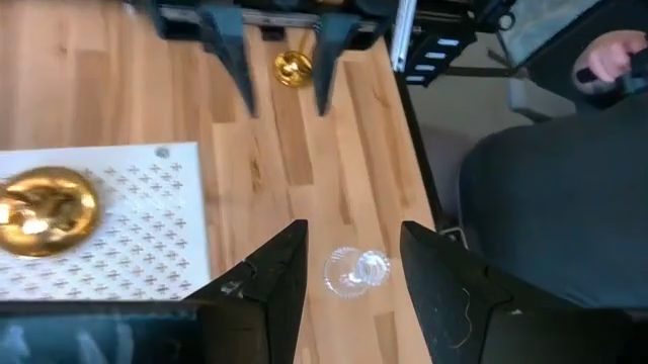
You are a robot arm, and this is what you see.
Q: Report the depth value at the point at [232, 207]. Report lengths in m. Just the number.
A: 0.431
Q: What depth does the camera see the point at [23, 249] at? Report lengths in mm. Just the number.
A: 221
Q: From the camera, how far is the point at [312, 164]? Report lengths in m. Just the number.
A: 0.487
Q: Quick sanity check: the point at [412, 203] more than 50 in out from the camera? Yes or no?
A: no
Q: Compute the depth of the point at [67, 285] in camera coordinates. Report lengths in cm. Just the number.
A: 22.6
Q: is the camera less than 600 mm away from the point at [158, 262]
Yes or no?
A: yes
